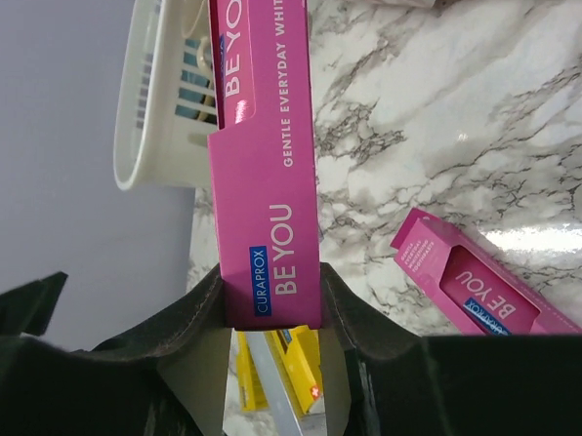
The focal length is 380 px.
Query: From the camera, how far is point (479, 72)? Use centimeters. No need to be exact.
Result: 27 cm.
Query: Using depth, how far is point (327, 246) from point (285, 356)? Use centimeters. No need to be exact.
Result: 12 cm.
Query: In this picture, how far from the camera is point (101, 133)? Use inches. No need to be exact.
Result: 29 in.
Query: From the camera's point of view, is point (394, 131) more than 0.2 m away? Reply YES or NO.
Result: YES.
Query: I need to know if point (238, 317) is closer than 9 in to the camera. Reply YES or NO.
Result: YES.
